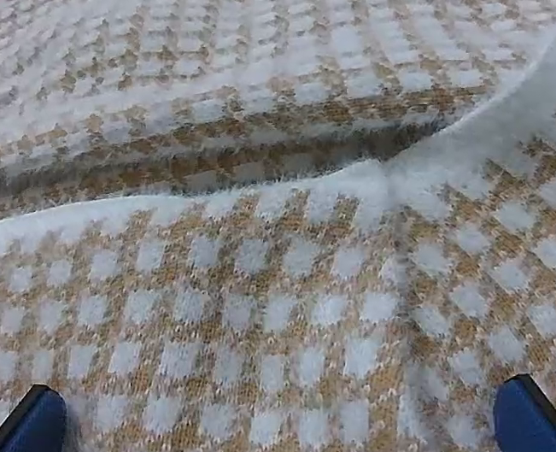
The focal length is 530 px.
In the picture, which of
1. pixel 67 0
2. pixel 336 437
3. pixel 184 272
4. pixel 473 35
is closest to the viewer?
pixel 336 437

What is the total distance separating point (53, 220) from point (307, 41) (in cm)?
9.1

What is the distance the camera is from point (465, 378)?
0.102 meters

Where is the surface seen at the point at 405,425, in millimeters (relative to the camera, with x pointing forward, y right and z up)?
(93, 24, -37)

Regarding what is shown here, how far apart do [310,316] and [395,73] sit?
6.7cm

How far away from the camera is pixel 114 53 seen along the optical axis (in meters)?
0.173

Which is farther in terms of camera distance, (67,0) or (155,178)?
(67,0)

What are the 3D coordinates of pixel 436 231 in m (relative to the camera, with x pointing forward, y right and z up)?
(0.119, 0.036, -0.001)

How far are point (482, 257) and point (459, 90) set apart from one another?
0.144ft

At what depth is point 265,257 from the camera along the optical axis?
0.391ft

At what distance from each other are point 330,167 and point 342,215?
20 mm

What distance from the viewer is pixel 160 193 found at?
0.147 meters

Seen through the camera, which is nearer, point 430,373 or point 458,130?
point 430,373

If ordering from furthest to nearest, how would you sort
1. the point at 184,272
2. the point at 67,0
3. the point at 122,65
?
the point at 67,0
the point at 122,65
the point at 184,272

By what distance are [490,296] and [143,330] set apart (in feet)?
0.253

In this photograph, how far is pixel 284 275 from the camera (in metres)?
0.117

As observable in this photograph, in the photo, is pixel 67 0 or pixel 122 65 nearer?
pixel 122 65

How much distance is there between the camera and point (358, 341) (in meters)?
0.105

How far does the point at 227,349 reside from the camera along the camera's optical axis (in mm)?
112

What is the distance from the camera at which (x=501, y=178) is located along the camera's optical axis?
12.1 cm

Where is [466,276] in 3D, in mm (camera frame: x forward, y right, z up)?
(112, 42, -11)

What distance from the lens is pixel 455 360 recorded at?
104 millimetres

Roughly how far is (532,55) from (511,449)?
0.102 metres
